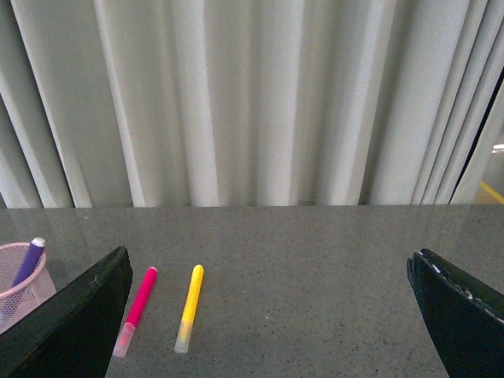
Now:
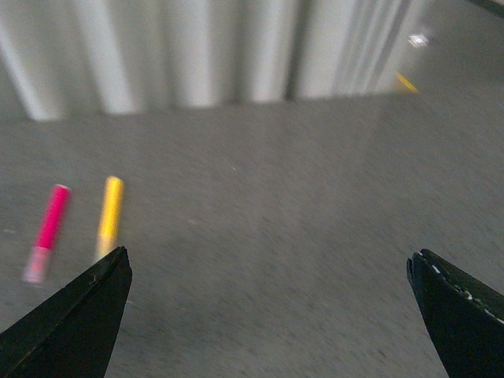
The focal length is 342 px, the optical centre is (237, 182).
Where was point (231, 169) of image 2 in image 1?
[306, 269]
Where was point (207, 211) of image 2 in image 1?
[282, 309]
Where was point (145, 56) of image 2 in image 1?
[235, 158]
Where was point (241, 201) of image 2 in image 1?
[316, 302]
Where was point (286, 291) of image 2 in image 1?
out of view
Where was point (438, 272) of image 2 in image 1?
on the gripper
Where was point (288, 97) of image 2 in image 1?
[363, 204]
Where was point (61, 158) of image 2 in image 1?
[153, 242]
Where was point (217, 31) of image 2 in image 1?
[301, 141]
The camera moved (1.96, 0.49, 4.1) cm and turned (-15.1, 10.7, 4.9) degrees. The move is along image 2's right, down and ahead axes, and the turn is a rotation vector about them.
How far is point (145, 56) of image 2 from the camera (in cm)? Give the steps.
In image 1: (235, 158)
Lens distortion: small
Without the rotation = (235, 158) rotated by (15.1, -10.7, -4.9) degrees = (162, 65)
Shift in x = 162 - 145 = 17 px
Pixels from centre = 162 - 237 = -75 px
Depth = (focal length * move right - pixels from centre * move ahead) / shift = (342 * 1.96 - (-75) * 4.1) / 17 = (670.32 - (-307.5)) / 17 = 977.82 / 17 = 57.5 cm
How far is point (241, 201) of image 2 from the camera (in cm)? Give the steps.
In image 1: (316, 302)
Lens distortion: small
Without the rotation = (316, 302) rotated by (15.1, -10.7, -4.9) degrees = (254, 202)
Shift in x = 254 - 241 = 13 px
Pixels from centre = 254 - 237 = 17 px
Depth = (focal length * move right - pixels from centre * move ahead) / shift = (342 * 1.96 - 17 * 4.1) / 13 = (670.32 - 69.7) / 13 = 600.62 / 13 = 46.2 cm
